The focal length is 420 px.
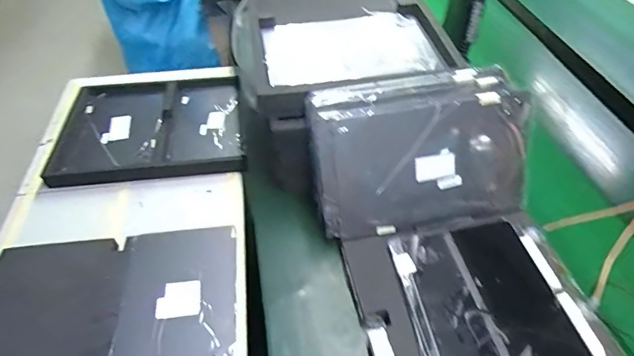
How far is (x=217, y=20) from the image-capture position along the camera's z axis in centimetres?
124.4

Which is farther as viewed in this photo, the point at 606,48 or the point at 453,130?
the point at 606,48

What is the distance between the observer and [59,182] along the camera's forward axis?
30.73 inches

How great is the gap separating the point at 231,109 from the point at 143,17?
0.451m

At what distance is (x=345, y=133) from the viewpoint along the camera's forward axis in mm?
514

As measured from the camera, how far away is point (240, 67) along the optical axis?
3.019 feet

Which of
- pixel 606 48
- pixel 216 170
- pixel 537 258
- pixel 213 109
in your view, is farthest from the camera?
pixel 606 48

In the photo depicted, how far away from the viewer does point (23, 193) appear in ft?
2.570

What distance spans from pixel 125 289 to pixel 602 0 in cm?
149.1

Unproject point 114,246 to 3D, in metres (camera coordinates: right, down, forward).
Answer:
(-0.333, 0.112, 0.693)

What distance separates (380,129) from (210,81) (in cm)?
61.0

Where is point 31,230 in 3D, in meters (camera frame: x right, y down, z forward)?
(-0.512, 0.094, 0.754)

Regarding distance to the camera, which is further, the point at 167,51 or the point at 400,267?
the point at 167,51

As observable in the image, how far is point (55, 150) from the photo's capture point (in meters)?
0.867

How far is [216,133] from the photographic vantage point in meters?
0.909

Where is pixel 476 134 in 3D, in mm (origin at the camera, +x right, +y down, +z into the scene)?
(201, -55, 530)

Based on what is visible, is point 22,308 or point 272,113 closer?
point 272,113

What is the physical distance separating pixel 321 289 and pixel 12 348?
44.7cm

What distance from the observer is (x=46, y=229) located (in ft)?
2.485

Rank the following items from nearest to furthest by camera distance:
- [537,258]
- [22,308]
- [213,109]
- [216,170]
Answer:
[537,258] → [22,308] → [216,170] → [213,109]

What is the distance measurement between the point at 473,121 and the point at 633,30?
1.029 m

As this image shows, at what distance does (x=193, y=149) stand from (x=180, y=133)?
0.157ft

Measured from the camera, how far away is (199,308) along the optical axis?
622 mm
